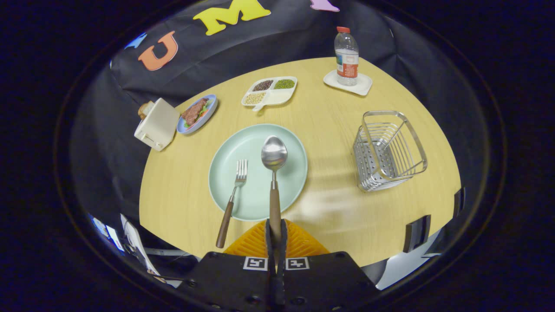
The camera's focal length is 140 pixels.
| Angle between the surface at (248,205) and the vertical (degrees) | 77 |
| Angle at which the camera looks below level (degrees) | 59 |
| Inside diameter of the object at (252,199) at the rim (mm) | 197 |
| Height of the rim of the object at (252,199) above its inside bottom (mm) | 22 |
